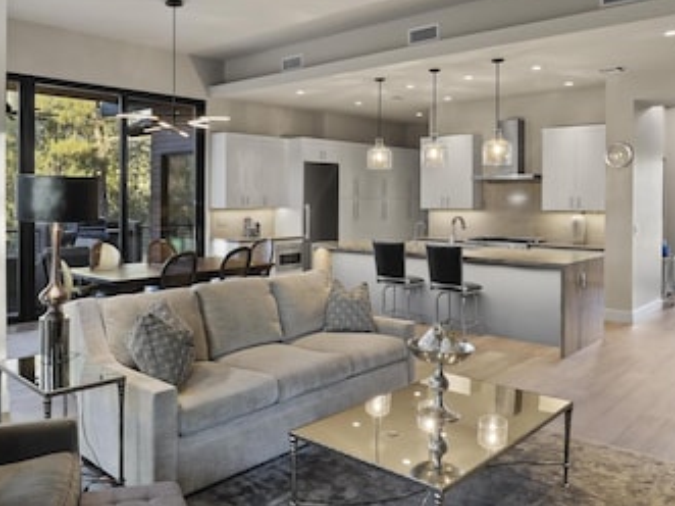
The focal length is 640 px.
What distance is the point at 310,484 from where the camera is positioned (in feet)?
10.6

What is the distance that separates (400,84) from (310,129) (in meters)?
2.45

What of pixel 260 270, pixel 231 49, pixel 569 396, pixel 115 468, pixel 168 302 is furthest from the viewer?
pixel 231 49

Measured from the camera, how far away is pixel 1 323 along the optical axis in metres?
4.00

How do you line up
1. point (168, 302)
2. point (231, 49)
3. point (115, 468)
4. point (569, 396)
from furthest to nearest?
point (231, 49) → point (569, 396) → point (168, 302) → point (115, 468)

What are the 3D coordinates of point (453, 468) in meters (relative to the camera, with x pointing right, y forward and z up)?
(0.43, 2.59, -0.82)

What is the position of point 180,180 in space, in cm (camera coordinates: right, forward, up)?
(-217, 845, 100)

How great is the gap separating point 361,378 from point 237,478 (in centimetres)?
110

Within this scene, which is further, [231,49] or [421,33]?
[231,49]

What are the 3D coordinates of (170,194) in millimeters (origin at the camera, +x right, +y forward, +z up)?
(-2291, 8378, 794)

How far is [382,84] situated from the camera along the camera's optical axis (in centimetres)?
821

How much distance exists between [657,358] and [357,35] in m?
4.52

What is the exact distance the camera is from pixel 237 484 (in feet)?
10.5

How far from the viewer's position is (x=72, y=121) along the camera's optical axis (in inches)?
281

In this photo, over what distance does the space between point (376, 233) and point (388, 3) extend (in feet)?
16.7

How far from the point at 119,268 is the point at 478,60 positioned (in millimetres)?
4351

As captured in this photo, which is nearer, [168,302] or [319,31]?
[168,302]

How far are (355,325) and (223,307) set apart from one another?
102 cm

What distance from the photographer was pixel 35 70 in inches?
261

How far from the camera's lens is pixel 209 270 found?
6.19 m

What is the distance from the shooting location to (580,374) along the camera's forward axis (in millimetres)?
5568

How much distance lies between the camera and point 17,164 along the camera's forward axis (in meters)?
6.64

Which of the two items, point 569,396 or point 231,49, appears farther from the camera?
point 231,49
